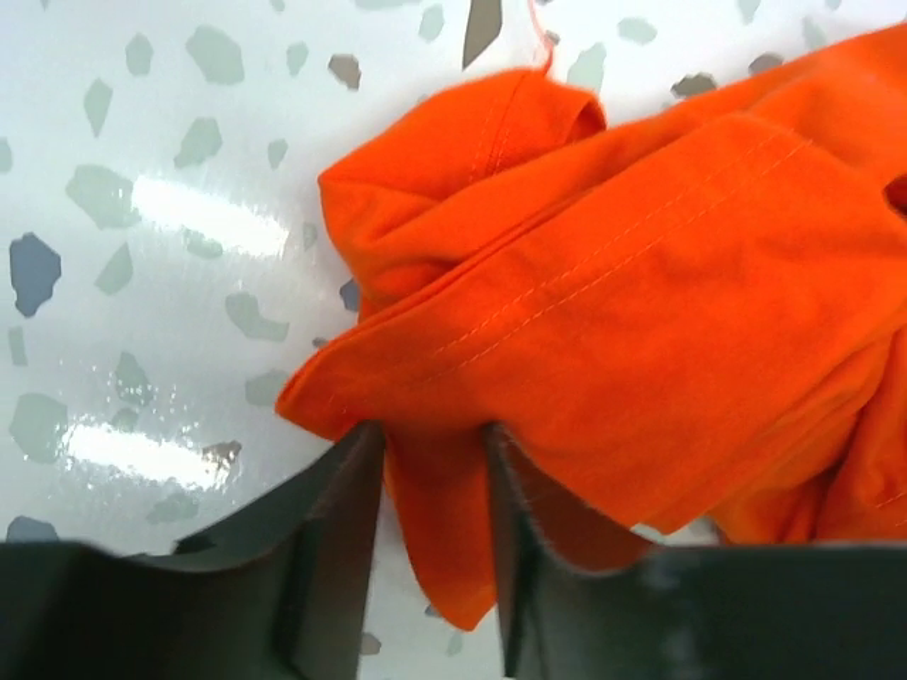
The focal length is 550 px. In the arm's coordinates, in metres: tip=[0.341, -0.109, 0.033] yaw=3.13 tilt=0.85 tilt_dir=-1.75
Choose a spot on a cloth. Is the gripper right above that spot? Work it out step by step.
Cloth: pixel (666, 293)
Spot straight below the gripper: (432, 435)
Offset right in the picture: about 0.059 m
Offset up in the picture: about 0.038 m
Picture right, in the arm's axes = (cos(yaw), sin(yaw)) = (cos(3.13), sin(3.13)) = (-1.000, 0.012)
Picture up, in the arm's axes = (-sin(yaw), cos(yaw)) = (-0.012, -1.000)
Move = offset right * picture right + offset up * picture up = 0.059 * (-1.000, 0.012) + 0.038 * (-0.012, -1.000) = (-0.059, -0.037) m
Goal = tip + move = (0.341, -0.109) + (-0.059, -0.037) = (0.282, -0.146) m
Length of the move = sqrt((-0.059)^2 + (-0.037)^2) = 0.070 m
Lined up (within 0.02 m)? 0.070 >= 0.02, so no
